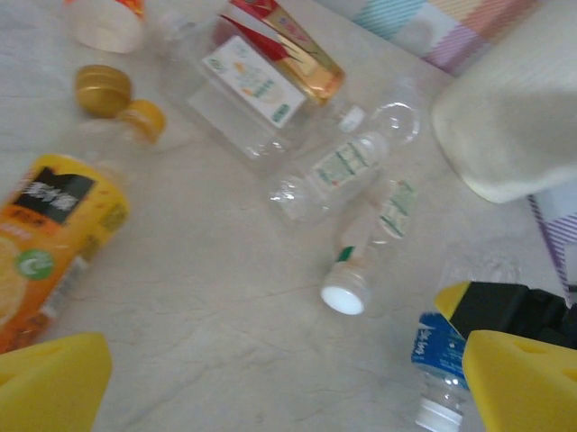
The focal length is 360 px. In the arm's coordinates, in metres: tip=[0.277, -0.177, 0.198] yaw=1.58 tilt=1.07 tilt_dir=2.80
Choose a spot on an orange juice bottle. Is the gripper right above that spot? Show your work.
Orange juice bottle: pixel (54, 243)
Going straight down, the gripper lands at: (136, 387)
Error right in the picture ≈ -0.065 m
Error up in the picture ≈ 0.063 m
Picture right, in the arm's axes = (cos(yaw), sin(yaw)) = (cos(1.58), sin(1.58)) = (-0.009, 1.000)
Picture up, in the arm's axes = (-sin(yaw), cos(yaw)) = (-1.000, -0.009)
Move = error right × picture right + error up × picture up = -0.065 × (-0.009, 1.000) + 0.063 × (-1.000, -0.009) = (-0.062, -0.066) m
Target = tip + move = (0.277, -0.177) + (-0.062, -0.066) = (0.215, -0.243) m
Length of the move = √((-0.062)² + (-0.066)²) = 0.091 m
Lined up (within 0.02 m)? 0.091 ≥ 0.02, so no
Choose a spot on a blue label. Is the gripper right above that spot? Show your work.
Blue label: pixel (440, 355)
Going straight down, the gripper lands at: (136, 387)
Error right in the picture ≈ 0.212 m
Error up in the picture ≈ 0.025 m
Picture right, in the arm's axes = (cos(yaw), sin(yaw)) = (cos(1.58), sin(1.58)) = (-0.009, 1.000)
Picture up, in the arm's axes = (-sin(yaw), cos(yaw)) = (-1.000, -0.009)
Move = error right × picture right + error up × picture up = 0.212 × (-0.009, 1.000) + 0.025 × (-1.000, -0.009) = (-0.027, 0.212) m
Target = tip + move = (0.277, -0.177) + (-0.027, 0.212) = (0.250, 0.035) m
Length of the move = √((-0.027)² + 0.212²) = 0.214 m
Lined up (within 0.02 m)? 0.214 ≥ 0.02, so no
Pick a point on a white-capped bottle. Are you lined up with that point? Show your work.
White-capped bottle: pixel (365, 256)
Going straight down, the gripper lands at: (136, 387)
Error right in the picture ≈ 0.161 m
Error up in the picture ≈ 0.108 m
Picture right, in the arm's axes = (cos(yaw), sin(yaw)) = (cos(1.58), sin(1.58)) = (-0.009, 1.000)
Picture up, in the arm's axes = (-sin(yaw), cos(yaw)) = (-1.000, -0.009)
Move = error right × picture right + error up × picture up = 0.161 × (-0.009, 1.000) + 0.108 × (-1.000, -0.009) = (-0.109, 0.160) m
Target = tip + move = (0.277, -0.177) + (-0.109, 0.160) = (0.168, -0.017) m
Length of the move = √((-0.109)² + 0.160²) = 0.194 m
Lined up (within 0.02 m)? 0.194 ≥ 0.02, so no
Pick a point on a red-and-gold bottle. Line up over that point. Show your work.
Red-and-gold bottle: pixel (288, 45)
Going straight down, the gripper lands at: (136, 387)
Error right in the picture ≈ 0.070 m
Error up in the picture ≈ 0.304 m
Picture right, in the arm's axes = (cos(yaw), sin(yaw)) = (cos(1.58), sin(1.58)) = (-0.009, 1.000)
Picture up, in the arm's axes = (-sin(yaw), cos(yaw)) = (-1.000, -0.009)
Move = error right × picture right + error up × picture up = 0.070 × (-0.009, 1.000) + 0.304 × (-1.000, -0.009) = (-0.305, 0.067) m
Target = tip + move = (0.277, -0.177) + (-0.305, 0.067) = (-0.028, -0.110) m
Length of the move = √((-0.305)² + 0.067²) = 0.312 m
Lined up before the move (within 0.02 m)? 0.312 ≥ 0.02, so no
